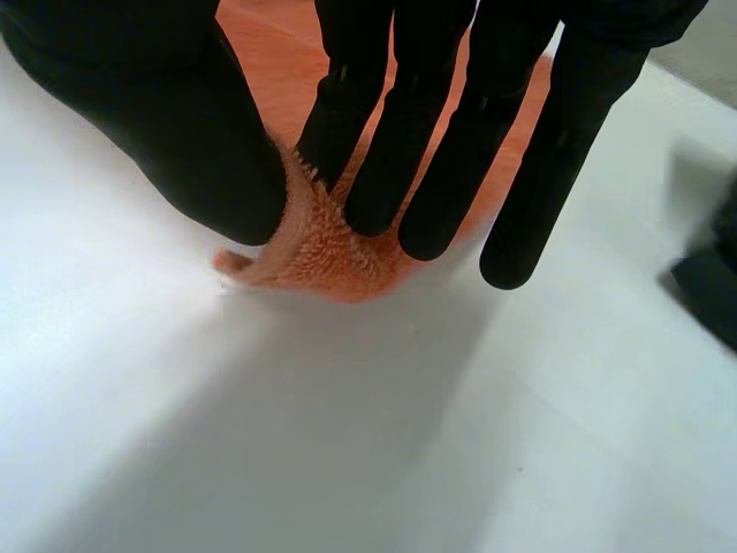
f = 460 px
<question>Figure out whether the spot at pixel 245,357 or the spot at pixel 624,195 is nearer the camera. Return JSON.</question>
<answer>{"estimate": "spot at pixel 245,357"}</answer>
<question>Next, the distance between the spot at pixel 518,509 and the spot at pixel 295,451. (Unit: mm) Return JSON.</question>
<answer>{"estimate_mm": 80}</answer>
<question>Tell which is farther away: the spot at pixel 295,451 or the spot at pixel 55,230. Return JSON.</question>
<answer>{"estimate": "spot at pixel 55,230"}</answer>
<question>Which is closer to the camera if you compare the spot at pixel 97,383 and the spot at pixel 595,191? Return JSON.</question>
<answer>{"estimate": "spot at pixel 97,383"}</answer>
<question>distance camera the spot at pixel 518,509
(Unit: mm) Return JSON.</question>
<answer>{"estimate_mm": 155}</answer>
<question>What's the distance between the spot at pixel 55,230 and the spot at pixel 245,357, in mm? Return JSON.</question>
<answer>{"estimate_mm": 88}</answer>
